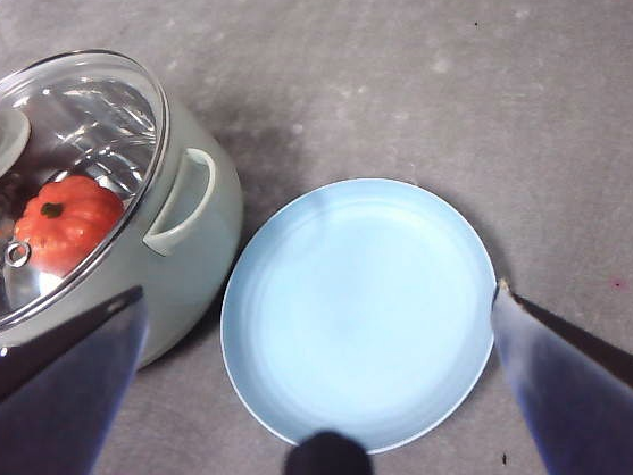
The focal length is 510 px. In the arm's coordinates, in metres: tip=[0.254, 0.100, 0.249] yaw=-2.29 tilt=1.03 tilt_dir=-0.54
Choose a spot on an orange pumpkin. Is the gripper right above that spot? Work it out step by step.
Orange pumpkin: at (68, 222)
Going straight down, the gripper lands at: (425, 461)
Error right in the image ≈ -0.228 m
Error up in the image ≈ 0.148 m
Image right, in the arm's axes = (cos(yaw), sin(yaw)) = (cos(-2.29), sin(-2.29)) = (-0.659, -0.752)
Image up, in the arm's axes = (-sin(yaw), cos(yaw)) = (0.752, -0.659)
Move = error right × image right + error up × image up = -0.228 × (-0.659, -0.752) + 0.148 × (0.752, -0.659) = (0.262, 0.074) m
New position = tip + move = (0.254, 0.100) + (0.262, 0.074) = (0.516, 0.174) m
Length of the move = √(0.262² + 0.074²) = 0.272 m
Lined up (within 0.02 m)? 0.272 ≥ 0.02, so no
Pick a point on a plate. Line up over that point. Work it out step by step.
Plate: at (363, 310)
Going straight down, the gripper lands at: (425, 461)
Error right in the image ≈ -0.033 m
Error up in the image ≈ 0.099 m
Image right, in the arm's axes = (cos(yaw), sin(yaw)) = (cos(-2.29), sin(-2.29)) = (-0.659, -0.752)
Image up, in the arm's axes = (-sin(yaw), cos(yaw)) = (0.752, -0.659)
Move = error right × image right + error up × image up = -0.033 × (-0.659, -0.752) + 0.099 × (0.752, -0.659) = (0.096, -0.040) m
New position = tip + move = (0.254, 0.100) + (0.096, -0.040) = (0.350, 0.060) m
Length of the move = √(0.096² + (-0.040)²) = 0.104 m
Lined up before moving (within 0.02 m)? 0.104 ≥ 0.02, so no
